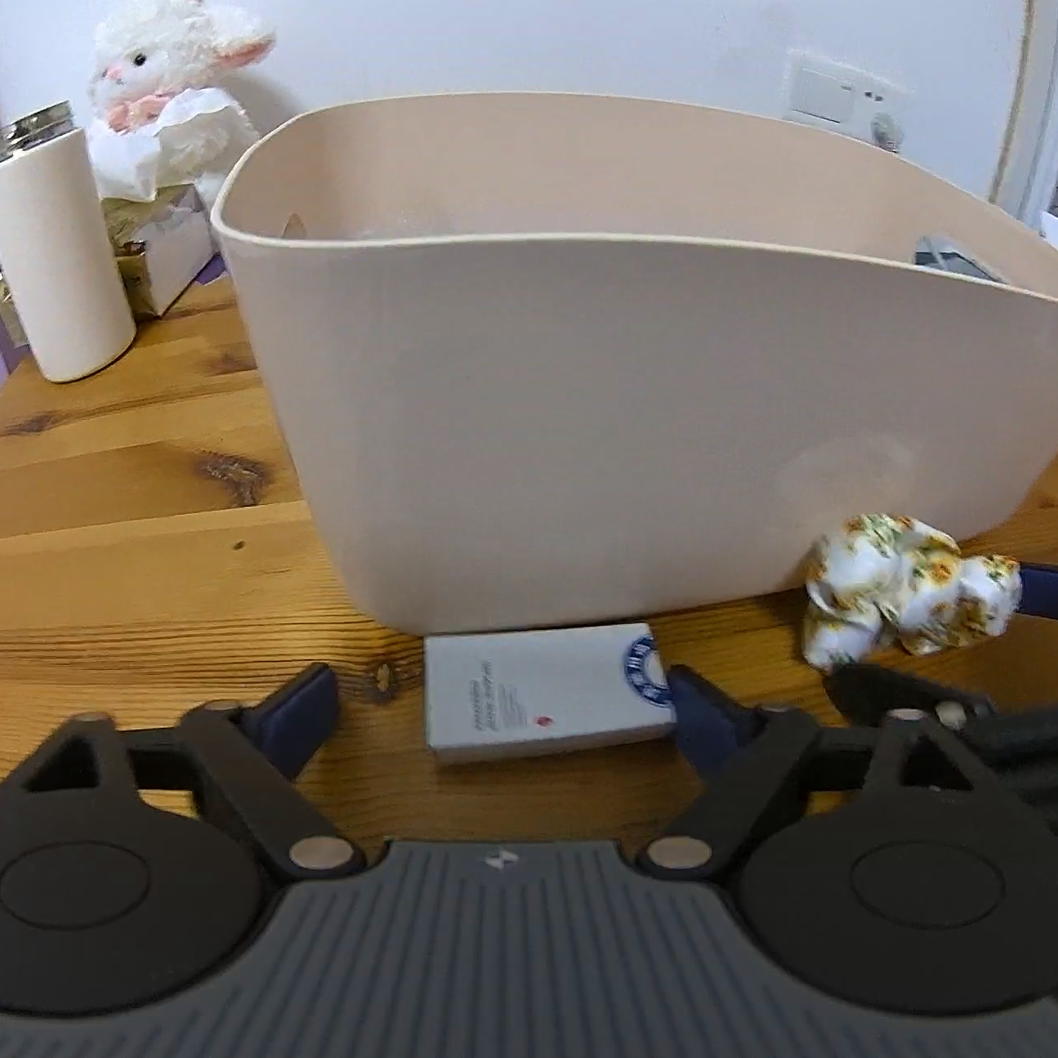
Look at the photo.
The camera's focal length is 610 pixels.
depth reading for the small white box at pixel [589, 687]: 14.5 cm
length estimate for the small white box at pixel [589, 687]: 5.9 cm
distance between the small white box at pixel [589, 687] and the tissue box at pixel [162, 241]: 35.5 cm
